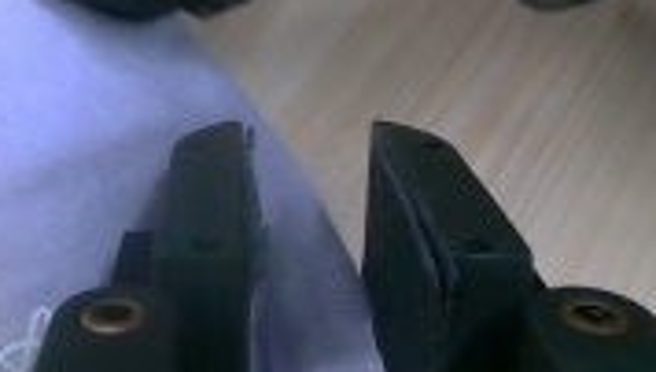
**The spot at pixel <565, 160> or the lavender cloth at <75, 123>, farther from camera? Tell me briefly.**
The more distant is the spot at pixel <565, 160>.

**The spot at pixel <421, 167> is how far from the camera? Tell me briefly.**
3.5 inches or so.

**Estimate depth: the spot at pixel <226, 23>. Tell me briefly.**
Approximately 5.8 inches.

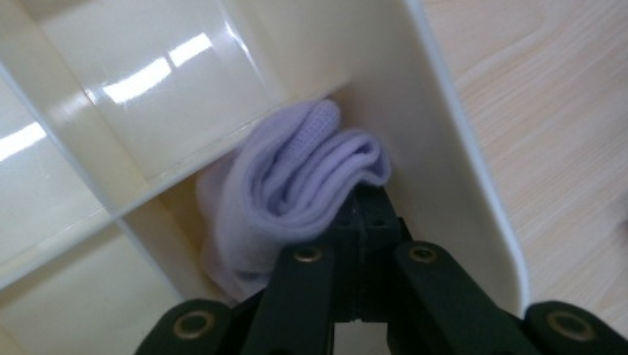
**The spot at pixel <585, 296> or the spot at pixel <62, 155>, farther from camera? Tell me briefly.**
The more distant is the spot at pixel <585, 296>.

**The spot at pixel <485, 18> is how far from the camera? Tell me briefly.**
6.0 inches or so.

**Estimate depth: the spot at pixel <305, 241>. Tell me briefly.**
Approximately 3.1 inches.

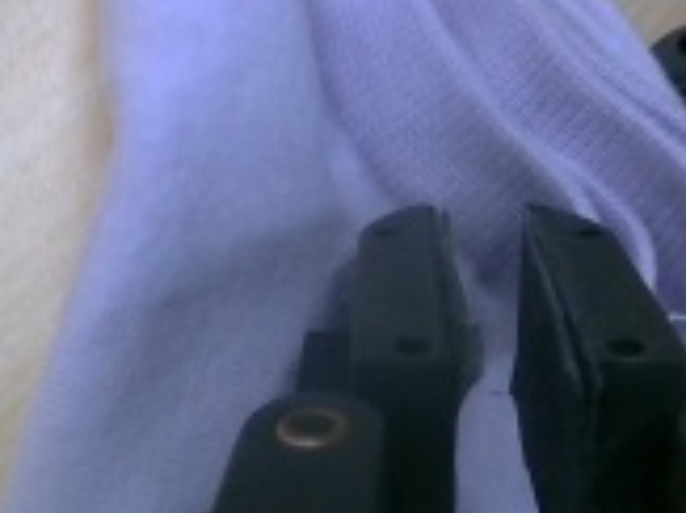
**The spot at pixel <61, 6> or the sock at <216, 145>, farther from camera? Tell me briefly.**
The more distant is the spot at pixel <61, 6>.

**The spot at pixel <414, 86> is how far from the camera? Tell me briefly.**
4.2 inches or so.

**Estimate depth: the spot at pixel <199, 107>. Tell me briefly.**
Approximately 3.8 inches.

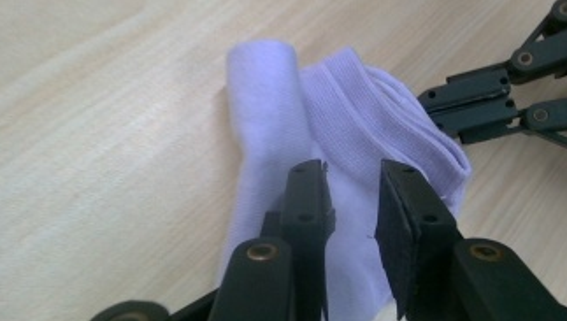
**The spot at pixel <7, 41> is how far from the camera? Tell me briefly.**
5.1 inches or so.

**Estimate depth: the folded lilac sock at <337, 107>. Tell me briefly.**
Approximately 4.6 inches.

